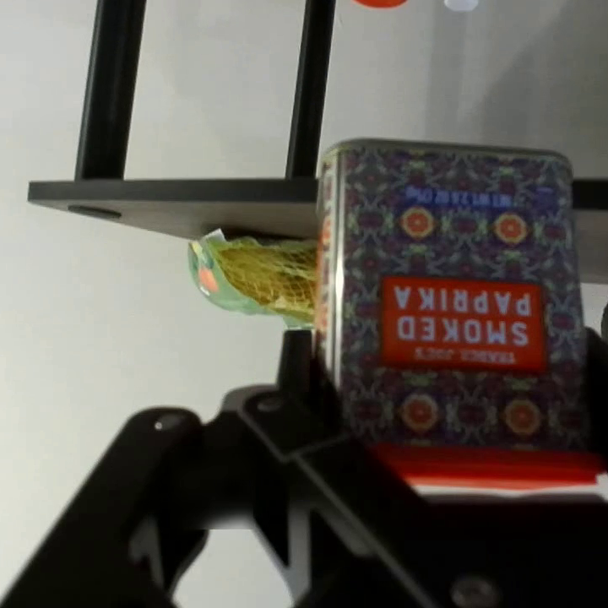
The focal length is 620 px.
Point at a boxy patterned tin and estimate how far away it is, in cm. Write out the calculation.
Position in the image: (453, 344)
Edges: (449, 445), (458, 147)
Size in the image = sqrt((458 - 449)^2 + (445 - 147)^2) = 298 px
True size: about 6.9 cm
Depth = focal length * true size / size in the image = 620 * 6.9 / 298 = 14.4 cm
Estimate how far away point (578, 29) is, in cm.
60.5
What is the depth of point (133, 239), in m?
0.90
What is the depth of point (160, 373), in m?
0.86
